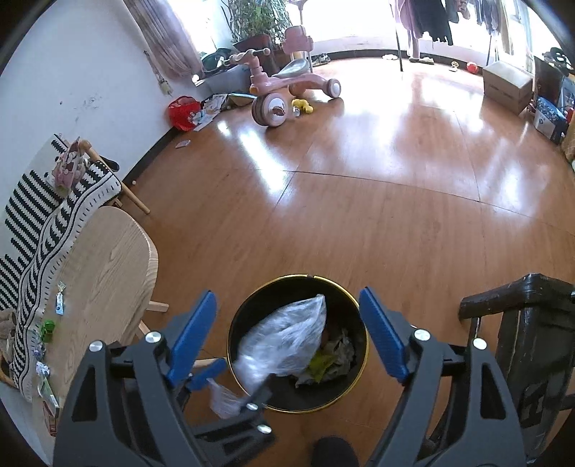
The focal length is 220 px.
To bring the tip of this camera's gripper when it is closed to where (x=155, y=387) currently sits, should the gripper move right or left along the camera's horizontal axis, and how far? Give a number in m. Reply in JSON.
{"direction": "left", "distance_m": 0.042}

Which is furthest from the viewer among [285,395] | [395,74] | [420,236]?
[395,74]

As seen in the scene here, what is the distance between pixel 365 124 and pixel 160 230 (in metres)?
1.253

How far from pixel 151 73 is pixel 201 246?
1.965 metres

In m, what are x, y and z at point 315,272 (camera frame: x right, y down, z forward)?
(0.083, 0.112, 0.664)

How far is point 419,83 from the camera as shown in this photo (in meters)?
1.250

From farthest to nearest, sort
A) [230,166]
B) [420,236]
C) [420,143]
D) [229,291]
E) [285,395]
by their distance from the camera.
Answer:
1. [230,166]
2. [420,143]
3. [229,291]
4. [420,236]
5. [285,395]

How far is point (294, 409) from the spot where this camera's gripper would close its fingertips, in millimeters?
290

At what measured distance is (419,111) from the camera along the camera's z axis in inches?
39.79

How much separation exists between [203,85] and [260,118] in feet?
5.021

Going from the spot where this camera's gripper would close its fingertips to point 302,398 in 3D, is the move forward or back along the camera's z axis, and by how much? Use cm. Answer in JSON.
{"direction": "forward", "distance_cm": 22.5}

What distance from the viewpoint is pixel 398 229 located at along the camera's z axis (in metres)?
0.657

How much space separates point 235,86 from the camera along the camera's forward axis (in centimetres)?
186.1

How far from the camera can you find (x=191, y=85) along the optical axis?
1836 mm

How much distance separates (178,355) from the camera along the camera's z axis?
0.069 metres

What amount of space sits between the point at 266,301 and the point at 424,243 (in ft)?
1.687

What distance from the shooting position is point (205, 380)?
192 millimetres

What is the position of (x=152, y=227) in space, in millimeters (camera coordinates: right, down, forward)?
(-786, -47, 1095)

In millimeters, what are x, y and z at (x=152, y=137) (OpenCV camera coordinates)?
(-1312, -948, 1680)

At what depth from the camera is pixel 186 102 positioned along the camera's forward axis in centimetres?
171.3

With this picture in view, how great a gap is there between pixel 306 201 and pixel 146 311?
82.6 centimetres

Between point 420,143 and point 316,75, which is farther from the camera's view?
point 316,75

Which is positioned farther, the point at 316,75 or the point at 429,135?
the point at 316,75

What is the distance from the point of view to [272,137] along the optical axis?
1208mm

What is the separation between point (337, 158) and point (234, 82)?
1708 mm

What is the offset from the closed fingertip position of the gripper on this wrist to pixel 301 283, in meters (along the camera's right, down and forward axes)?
(0.022, 0.051, 0.271)

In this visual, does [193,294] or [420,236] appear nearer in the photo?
[420,236]
